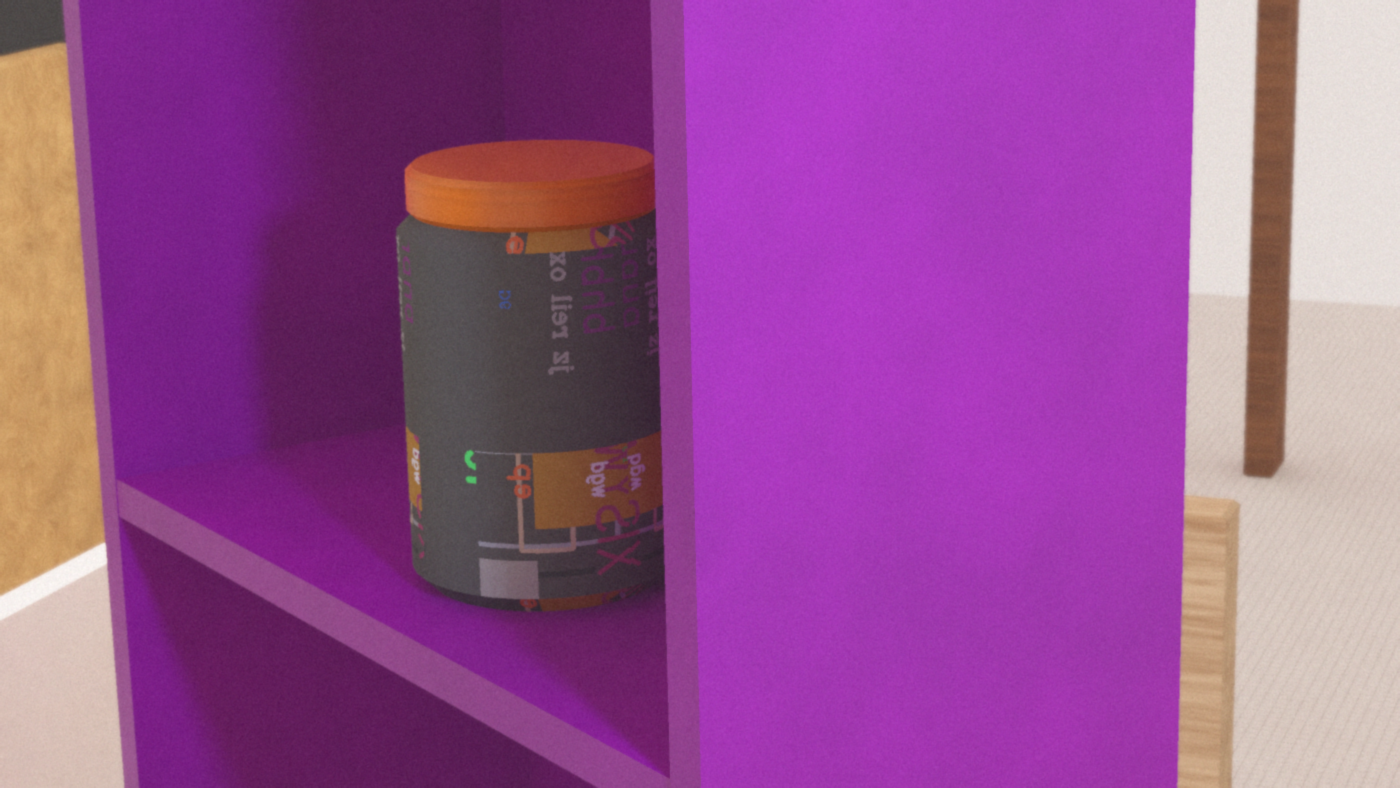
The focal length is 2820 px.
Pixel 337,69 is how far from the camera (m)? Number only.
1.017
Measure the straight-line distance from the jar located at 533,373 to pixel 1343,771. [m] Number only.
2.397
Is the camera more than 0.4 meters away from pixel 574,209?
yes
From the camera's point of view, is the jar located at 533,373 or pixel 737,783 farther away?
jar located at 533,373
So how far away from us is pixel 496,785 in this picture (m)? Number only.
1.121
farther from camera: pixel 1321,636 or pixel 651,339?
pixel 1321,636
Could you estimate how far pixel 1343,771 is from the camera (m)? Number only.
3.064
